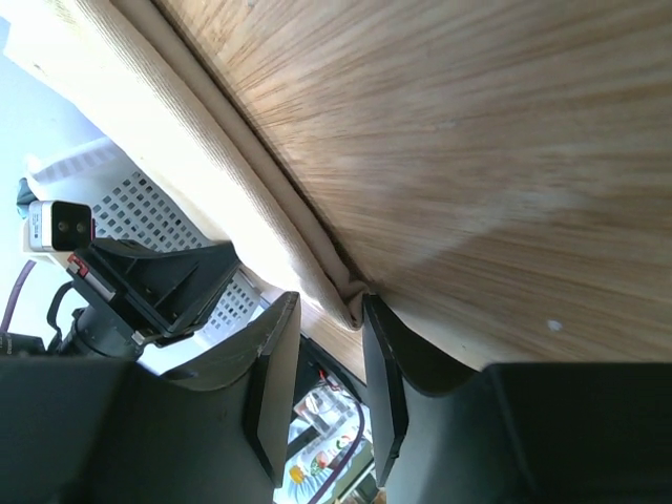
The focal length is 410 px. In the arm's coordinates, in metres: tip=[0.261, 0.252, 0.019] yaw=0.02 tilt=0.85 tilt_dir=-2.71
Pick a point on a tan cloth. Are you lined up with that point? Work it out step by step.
Tan cloth: at (116, 58)
Spot straight below the gripper: (329, 301)
Error right in the image ~ -0.074 m
Error up in the image ~ 0.064 m
Image right, in the arm's axes = (cos(yaw), sin(yaw)) = (cos(0.02), sin(0.02)) = (1.000, 0.020)
Image up, in the arm's axes = (-sin(yaw), cos(yaw)) = (-0.020, 1.000)
Move = error right * image right + error up * image up = -0.074 * (1.000, 0.020) + 0.064 * (-0.020, 1.000) = (-0.075, 0.063) m
Target = tip + move = (0.261, 0.252) + (-0.075, 0.063) = (0.186, 0.315) m
Distance to move = sqrt((-0.075)**2 + 0.063**2) = 0.098 m
Lined up (within 0.02 m)? 0.098 >= 0.02, so no
